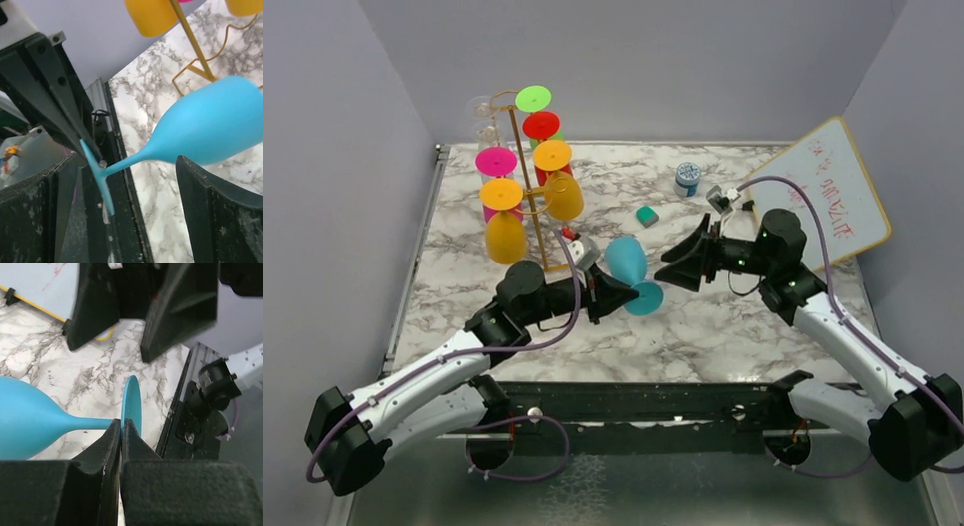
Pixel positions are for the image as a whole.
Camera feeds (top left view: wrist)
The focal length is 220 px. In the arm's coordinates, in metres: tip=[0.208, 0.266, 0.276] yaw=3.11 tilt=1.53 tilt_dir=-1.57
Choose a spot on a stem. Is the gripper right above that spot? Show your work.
Stem: at (132, 161)
Spot straight below the gripper: (226, 232)
Offset right in the image ≈ -0.021 m
Offset up in the image ≈ 0.025 m
Image right, in the arm's axes = (cos(yaw), sin(yaw)) = (cos(3.11), sin(3.11)) = (-1.000, 0.032)
Image up, in the arm's axes = (-sin(yaw), cos(yaw)) = (-0.032, -1.000)
Move = offset right × image right + offset up × image up = -0.021 × (-1.000, 0.032) + 0.025 × (-0.032, -1.000) = (0.020, -0.026) m
Goal = tip + move = (0.208, 0.266) + (0.020, -0.026) = (0.228, 0.240) m
Distance to move = √(0.020² + (-0.026)²) = 0.033 m
Lined up (within 0.02 m)? 0.033 ≥ 0.02, so no
